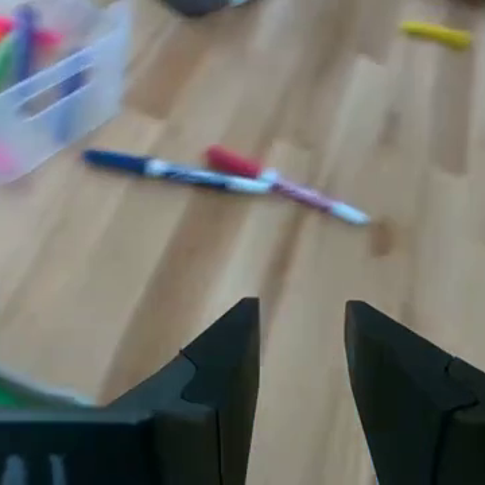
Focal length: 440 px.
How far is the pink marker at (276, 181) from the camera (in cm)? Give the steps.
Actual size: about 13.8 cm
Endpoints: (206, 152), (367, 220)
Size in the image = sqrt((367 - 206)^2 + (220 - 152)^2) = 175 px
Distance from the camera = focal length * actual size / size in the image = 440 * 13.8 / 175 = 34.7 cm
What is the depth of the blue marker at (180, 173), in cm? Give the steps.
Actual size: about 13.6 cm
Endpoints: (84, 153), (267, 191)
Size in the image = sqrt((267 - 84)^2 + (191 - 153)^2) = 187 px
Distance from the camera = focal length * actual size / size in the image = 440 * 13.6 / 187 = 32.0 cm
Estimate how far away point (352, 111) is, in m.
0.406
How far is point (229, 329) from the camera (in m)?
0.085
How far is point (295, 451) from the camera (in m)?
0.266
